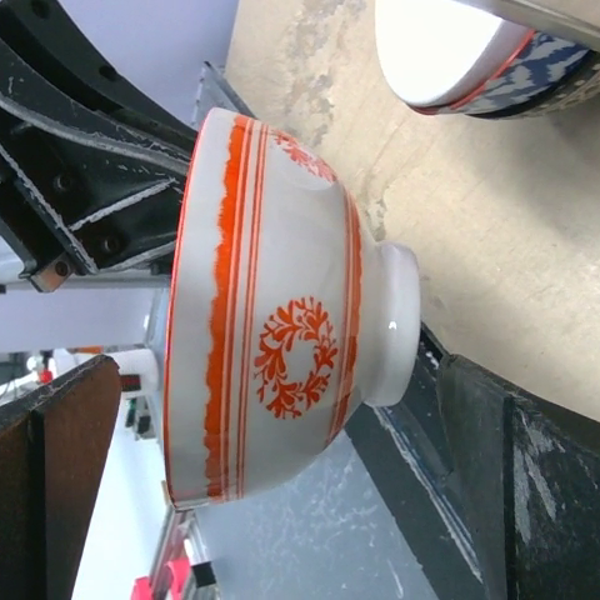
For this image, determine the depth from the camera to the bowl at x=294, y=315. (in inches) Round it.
Roughly 5 inches from the viewpoint.
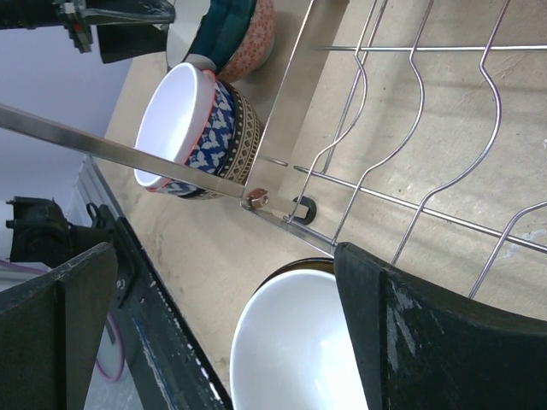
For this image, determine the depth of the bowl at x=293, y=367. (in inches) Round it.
Roughly 9 inches from the viewpoint.
